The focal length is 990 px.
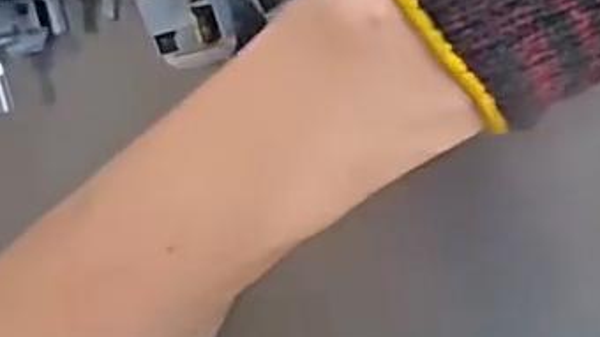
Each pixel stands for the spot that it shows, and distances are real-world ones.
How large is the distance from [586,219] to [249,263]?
32.4 centimetres

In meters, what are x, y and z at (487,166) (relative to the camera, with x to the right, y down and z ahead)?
(0.101, -0.001, 0.531)

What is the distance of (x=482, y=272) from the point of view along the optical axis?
1.722ft

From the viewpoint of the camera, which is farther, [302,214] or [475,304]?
[475,304]

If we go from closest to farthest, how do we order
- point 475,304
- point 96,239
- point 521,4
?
point 521,4, point 96,239, point 475,304

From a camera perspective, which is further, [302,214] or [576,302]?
[576,302]

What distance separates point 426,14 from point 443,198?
0.30 metres

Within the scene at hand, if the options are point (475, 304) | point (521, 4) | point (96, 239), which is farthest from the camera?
point (475, 304)

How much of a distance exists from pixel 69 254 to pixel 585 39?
0.15 m

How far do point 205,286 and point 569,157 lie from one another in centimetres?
32.3

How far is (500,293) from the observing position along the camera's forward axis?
1.725 ft

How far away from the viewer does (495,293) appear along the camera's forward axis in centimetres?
52.5

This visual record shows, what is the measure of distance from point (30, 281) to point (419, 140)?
116mm

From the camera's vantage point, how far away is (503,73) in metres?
0.23

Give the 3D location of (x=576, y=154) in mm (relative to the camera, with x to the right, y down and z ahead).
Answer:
(150, -8, 533)

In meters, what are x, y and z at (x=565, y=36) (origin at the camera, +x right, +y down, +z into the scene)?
(0.063, -0.031, 0.230)

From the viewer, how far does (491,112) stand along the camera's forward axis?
0.772 feet

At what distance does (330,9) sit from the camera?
0.23 m

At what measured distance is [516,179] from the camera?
0.53 metres

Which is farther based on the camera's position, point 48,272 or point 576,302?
point 576,302

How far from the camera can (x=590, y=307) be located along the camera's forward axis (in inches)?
20.69

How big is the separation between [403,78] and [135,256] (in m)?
0.08

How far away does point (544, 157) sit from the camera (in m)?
0.53
